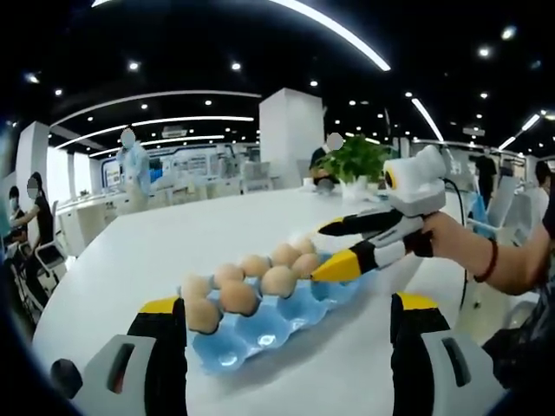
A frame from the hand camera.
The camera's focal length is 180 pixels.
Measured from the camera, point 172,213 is 0.791 m away.
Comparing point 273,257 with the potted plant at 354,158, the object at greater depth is the potted plant at 354,158.
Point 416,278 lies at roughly 0.242 m from the camera.
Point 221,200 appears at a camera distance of 1.070 m.
